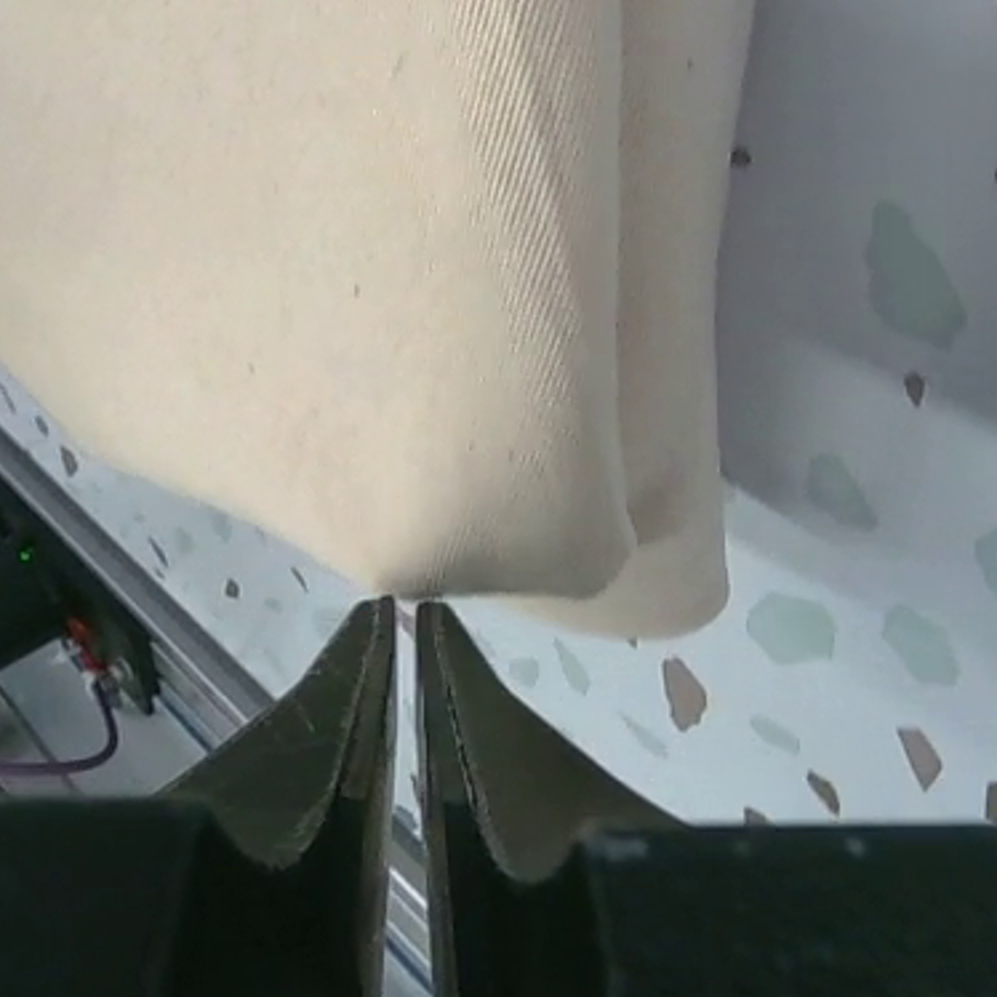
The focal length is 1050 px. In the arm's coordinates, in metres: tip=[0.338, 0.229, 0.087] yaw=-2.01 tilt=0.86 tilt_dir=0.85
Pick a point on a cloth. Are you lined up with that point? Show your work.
Cloth: at (262, 193)
Where the gripper would land, going straight down: (726, 418)
Gap right in the picture: about -0.037 m
Gap up in the picture: about 0.051 m
Picture right, in the arm's axes = (cos(yaw), sin(yaw)) = (cos(-2.01), sin(-2.01)) = (-0.425, -0.905)
Picture up, in the arm's axes = (-sin(yaw), cos(yaw)) = (0.905, -0.425)
Move = gap right * picture right + gap up * picture up = -0.037 * (-0.425, -0.905) + 0.051 * (0.905, -0.425) = (0.062, 0.012) m
Goal = tip + move = (0.338, 0.229) + (0.062, 0.012) = (0.400, 0.241) m
Length of the move = sqrt(0.062^2 + 0.012^2) = 0.063 m
Lined up (within 0.02 m)? 0.063 >= 0.02, so no
